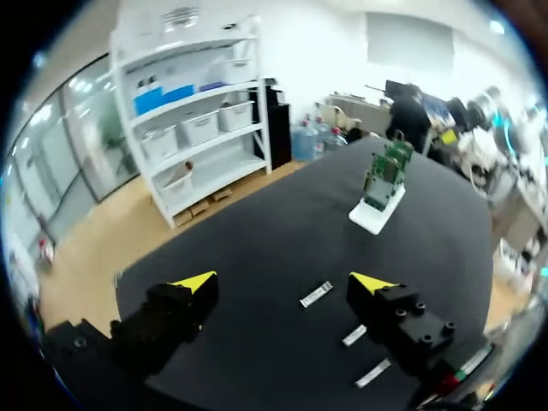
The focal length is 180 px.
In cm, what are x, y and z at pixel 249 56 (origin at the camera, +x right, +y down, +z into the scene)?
(-32.6, -152.5, 128.6)

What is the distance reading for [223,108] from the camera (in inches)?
49.00

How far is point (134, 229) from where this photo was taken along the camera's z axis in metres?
1.377

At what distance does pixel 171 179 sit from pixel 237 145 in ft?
3.053

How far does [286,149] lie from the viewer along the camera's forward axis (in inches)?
77.55

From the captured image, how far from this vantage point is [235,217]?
400 millimetres

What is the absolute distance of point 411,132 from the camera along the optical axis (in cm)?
155.6

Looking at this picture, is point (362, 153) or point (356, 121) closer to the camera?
point (362, 153)

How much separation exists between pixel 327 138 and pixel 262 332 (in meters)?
1.928

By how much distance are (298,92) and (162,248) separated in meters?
2.458

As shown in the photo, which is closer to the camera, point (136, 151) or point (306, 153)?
point (136, 151)

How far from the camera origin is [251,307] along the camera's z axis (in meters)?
0.247

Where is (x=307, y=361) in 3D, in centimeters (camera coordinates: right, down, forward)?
(3.5, 21.0, 18.0)

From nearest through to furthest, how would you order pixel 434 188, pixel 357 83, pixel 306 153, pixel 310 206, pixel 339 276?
1. pixel 339 276
2. pixel 310 206
3. pixel 434 188
4. pixel 306 153
5. pixel 357 83

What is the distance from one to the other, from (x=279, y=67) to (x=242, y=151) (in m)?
1.184

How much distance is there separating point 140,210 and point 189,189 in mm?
890

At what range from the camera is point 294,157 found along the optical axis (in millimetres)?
2147

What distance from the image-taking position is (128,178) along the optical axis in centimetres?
217.4

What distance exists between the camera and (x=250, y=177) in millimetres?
1888

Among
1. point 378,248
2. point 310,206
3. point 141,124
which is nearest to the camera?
point 378,248

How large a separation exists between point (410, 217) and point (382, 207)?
121mm

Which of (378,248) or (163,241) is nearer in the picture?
(378,248)

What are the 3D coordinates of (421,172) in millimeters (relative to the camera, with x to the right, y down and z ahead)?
(535, -141, 529)
